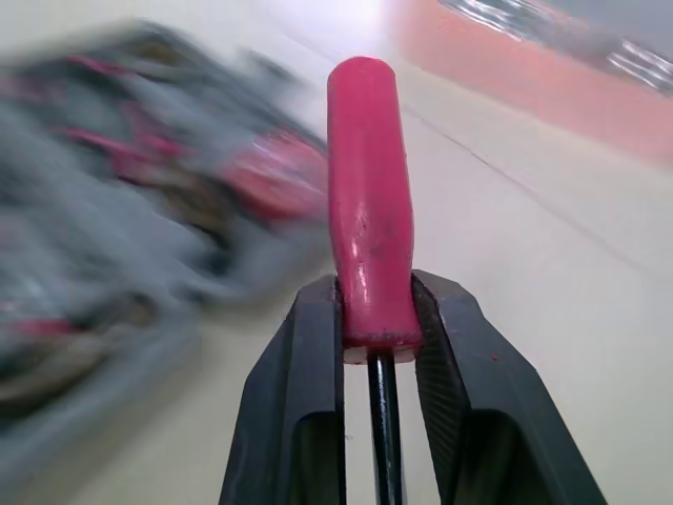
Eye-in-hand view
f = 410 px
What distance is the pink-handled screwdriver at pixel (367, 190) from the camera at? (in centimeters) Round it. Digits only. 10
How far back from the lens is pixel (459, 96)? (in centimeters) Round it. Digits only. 35
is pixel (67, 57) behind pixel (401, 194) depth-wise Yep.
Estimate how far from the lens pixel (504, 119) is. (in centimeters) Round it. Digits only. 34
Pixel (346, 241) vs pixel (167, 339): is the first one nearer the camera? Yep.
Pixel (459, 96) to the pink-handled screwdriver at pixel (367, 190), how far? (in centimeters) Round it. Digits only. 29
